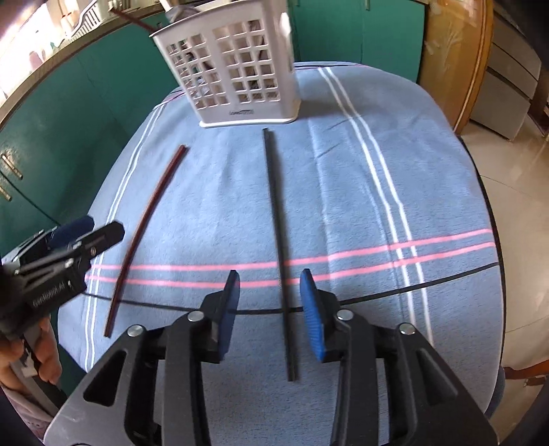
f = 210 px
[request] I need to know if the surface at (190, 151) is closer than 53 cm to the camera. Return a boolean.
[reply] True
